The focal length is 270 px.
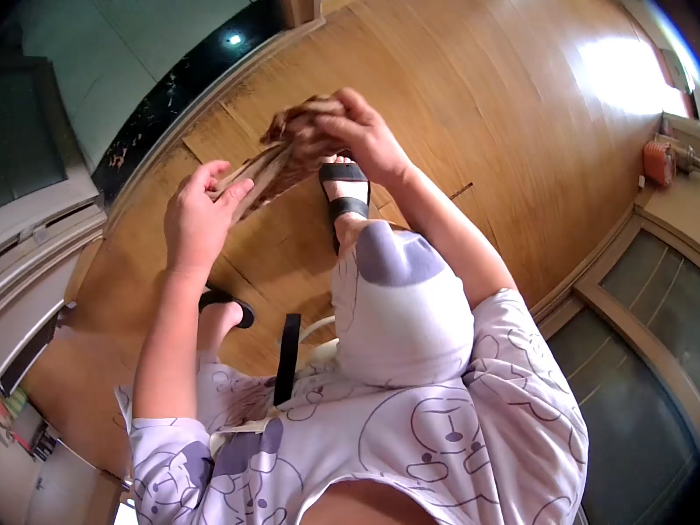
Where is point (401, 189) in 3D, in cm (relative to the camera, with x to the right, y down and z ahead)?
(5.8, -8.2, 29.2)

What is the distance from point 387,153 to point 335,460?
303mm

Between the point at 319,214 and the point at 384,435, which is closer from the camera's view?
the point at 384,435

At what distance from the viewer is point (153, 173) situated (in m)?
0.535

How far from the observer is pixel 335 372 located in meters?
0.381

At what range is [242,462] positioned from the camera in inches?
8.34

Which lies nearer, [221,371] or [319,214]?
[221,371]

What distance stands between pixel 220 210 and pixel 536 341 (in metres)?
0.352

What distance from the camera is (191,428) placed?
23.1 cm

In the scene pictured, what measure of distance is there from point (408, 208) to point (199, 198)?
0.226 meters

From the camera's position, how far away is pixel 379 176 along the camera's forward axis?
28.8cm

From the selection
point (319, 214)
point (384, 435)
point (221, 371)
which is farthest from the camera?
point (319, 214)

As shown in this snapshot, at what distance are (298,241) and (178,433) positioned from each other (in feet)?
1.712

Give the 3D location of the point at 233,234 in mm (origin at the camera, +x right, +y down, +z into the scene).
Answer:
(-297, -75, 648)

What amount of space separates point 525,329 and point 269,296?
0.631m

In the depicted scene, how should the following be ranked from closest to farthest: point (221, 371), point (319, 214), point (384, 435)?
point (384, 435) < point (221, 371) < point (319, 214)

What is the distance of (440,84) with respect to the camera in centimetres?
54.4

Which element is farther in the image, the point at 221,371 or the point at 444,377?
the point at 221,371

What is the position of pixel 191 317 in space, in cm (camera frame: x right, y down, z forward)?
(-16.3, 5.6, 24.0)

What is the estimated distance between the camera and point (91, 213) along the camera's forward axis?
0.504 m

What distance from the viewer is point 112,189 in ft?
1.678

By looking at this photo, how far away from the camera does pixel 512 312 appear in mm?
260

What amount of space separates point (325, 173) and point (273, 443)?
51.4cm
